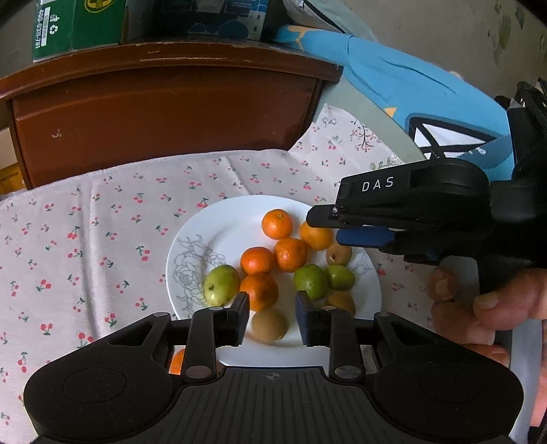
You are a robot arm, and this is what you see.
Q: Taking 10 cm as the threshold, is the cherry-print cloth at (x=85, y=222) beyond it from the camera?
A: yes
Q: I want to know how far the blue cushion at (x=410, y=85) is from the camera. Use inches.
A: 9.4 in
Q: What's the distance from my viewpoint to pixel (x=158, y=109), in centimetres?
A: 26.2 cm
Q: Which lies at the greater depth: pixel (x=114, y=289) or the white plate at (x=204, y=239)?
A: the white plate at (x=204, y=239)
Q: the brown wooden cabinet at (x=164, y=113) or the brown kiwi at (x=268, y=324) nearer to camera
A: the brown kiwi
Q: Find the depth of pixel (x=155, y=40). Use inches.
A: 8.4 in
